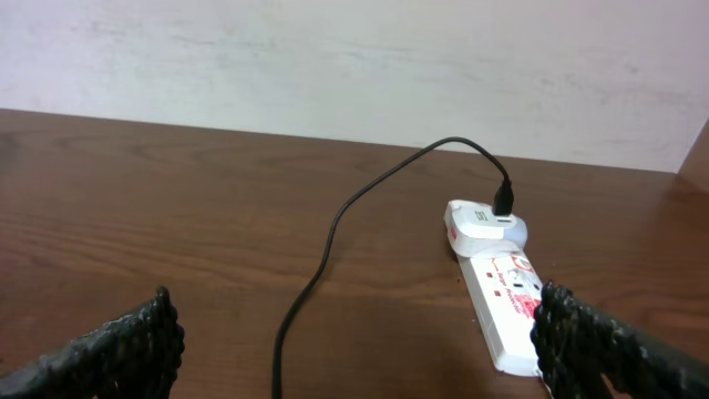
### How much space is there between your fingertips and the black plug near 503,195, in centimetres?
28.6

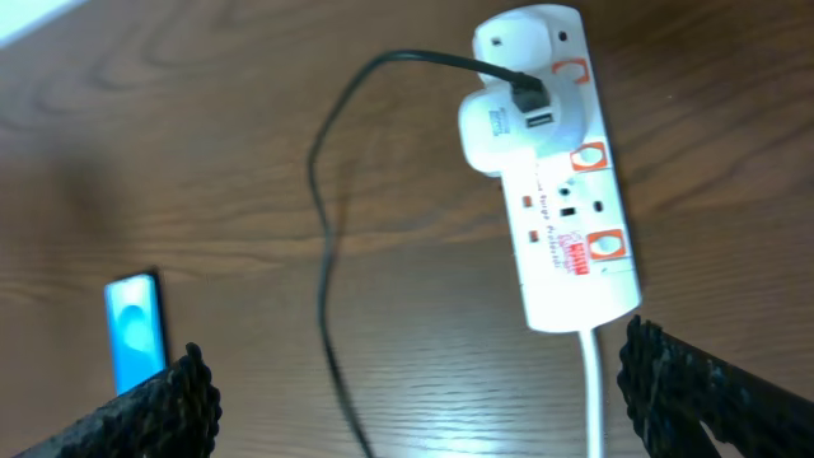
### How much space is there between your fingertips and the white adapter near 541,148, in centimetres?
17.2

